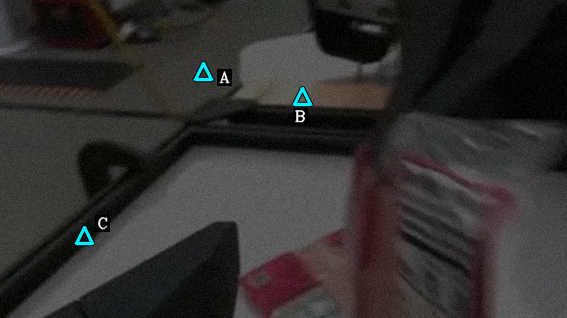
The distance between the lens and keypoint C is 53 cm.
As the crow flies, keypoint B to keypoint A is 294 cm.
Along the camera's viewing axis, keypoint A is 359 cm out.
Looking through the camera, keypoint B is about 71 cm away.
